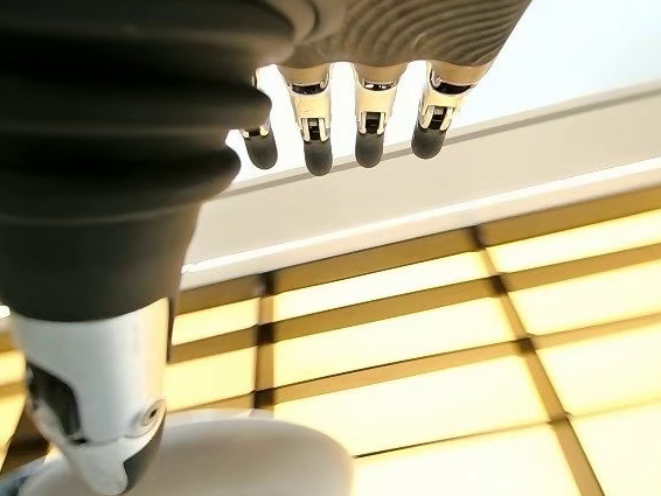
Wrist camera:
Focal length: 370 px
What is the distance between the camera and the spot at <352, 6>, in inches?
2.8
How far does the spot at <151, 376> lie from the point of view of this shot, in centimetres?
7.7
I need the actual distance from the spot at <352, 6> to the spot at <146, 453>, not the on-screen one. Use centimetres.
11.2
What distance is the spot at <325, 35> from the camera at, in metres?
0.073
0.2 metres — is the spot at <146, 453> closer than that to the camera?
Yes
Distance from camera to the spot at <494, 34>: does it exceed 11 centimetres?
No
